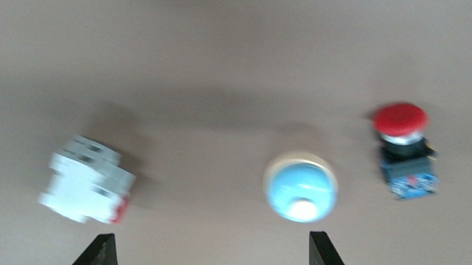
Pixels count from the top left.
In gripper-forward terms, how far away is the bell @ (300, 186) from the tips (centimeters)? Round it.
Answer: roughly 11 cm
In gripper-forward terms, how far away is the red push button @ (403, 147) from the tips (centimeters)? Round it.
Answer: roughly 9 cm
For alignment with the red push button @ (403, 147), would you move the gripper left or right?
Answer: right
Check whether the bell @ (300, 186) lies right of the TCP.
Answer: yes
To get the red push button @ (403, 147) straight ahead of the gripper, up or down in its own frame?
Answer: up
